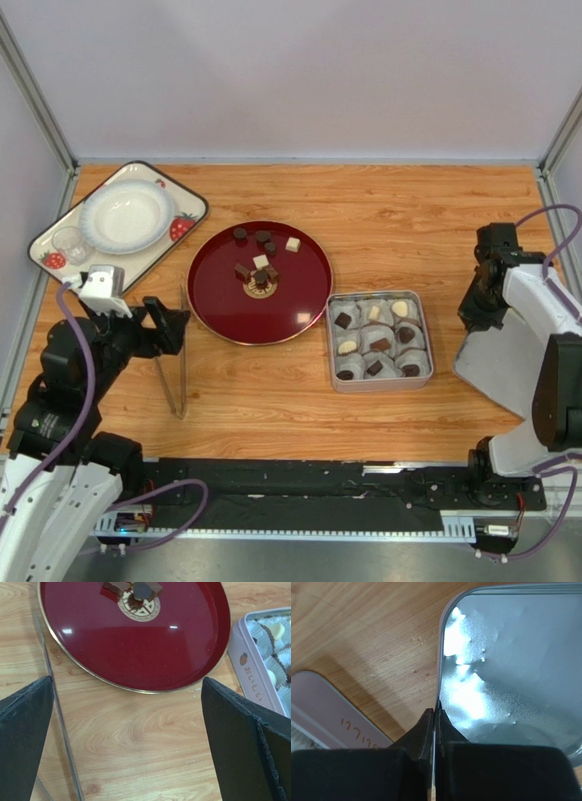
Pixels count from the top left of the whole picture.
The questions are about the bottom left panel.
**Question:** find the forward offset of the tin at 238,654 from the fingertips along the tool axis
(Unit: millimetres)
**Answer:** 196

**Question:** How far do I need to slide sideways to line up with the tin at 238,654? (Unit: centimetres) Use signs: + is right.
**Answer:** 16.9

